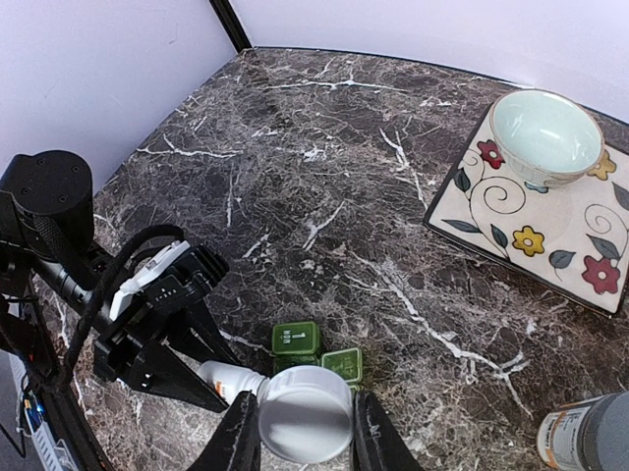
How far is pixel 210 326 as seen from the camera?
253 mm

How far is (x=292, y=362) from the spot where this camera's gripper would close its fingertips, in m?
0.193

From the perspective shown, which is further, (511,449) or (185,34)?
(185,34)

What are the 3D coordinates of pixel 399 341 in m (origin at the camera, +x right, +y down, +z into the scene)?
(0.081, 0.091, 0.273)

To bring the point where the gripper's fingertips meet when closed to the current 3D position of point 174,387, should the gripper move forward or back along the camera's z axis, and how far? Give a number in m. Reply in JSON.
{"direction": "forward", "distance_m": 0.123}

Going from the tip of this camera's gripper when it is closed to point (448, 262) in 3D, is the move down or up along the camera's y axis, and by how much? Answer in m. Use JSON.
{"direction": "up", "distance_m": 0.027}

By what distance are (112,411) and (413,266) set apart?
0.378 m

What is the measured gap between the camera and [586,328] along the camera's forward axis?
0.705 ft

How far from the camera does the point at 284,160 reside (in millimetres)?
439

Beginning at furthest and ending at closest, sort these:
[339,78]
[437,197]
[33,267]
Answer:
[339,78] > [437,197] > [33,267]

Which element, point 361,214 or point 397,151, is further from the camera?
point 397,151

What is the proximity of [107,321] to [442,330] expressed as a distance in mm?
265

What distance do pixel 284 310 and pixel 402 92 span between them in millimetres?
341

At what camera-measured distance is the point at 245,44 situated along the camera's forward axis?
0.731 m

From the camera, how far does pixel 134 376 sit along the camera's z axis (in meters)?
0.207

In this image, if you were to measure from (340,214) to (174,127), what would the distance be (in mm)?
425

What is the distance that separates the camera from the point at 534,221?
274mm

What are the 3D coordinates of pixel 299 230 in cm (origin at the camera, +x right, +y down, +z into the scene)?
(-0.6, -0.7, 37.1)

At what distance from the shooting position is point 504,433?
0.201m

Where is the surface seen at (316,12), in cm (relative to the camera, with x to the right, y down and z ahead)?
(2.3, -42.2, 53.8)

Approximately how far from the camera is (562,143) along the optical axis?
26.5 cm

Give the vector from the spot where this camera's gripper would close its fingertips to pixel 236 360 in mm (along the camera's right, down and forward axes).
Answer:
(-56, 49, 164)

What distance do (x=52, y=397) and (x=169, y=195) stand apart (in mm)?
362

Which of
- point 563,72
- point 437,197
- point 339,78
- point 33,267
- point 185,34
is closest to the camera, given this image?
point 33,267

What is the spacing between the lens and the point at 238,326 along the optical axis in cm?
33.2

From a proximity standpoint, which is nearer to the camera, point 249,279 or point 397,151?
point 249,279

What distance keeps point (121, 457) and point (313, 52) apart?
0.713 m
